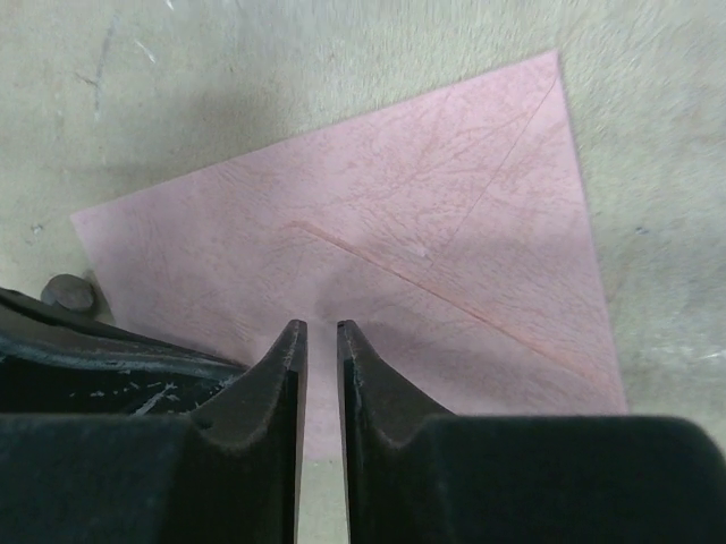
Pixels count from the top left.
What is the depth separation between the point at 677,24 and the point at 488,312, the farther of the two?

1.1 inches

How far from the point at 488,312 is the point at 397,160?

2.1 inches

Which one is more distant from the lens: the point at 95,192 or the point at 397,160?

the point at 95,192

